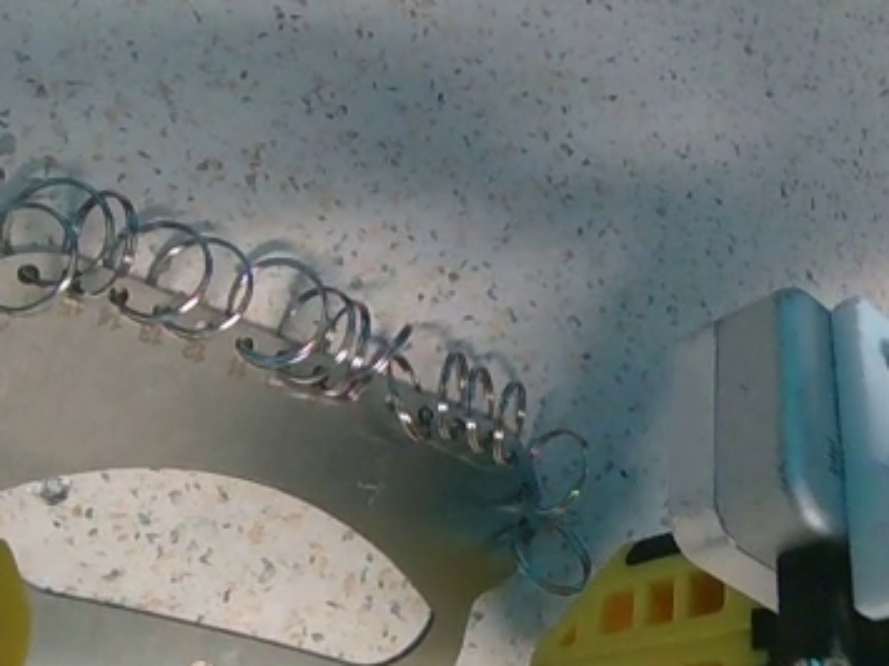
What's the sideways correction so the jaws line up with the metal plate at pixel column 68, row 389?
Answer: left by 0.090m
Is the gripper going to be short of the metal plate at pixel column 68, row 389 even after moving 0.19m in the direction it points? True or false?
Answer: false
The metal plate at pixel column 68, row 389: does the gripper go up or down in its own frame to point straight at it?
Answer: down
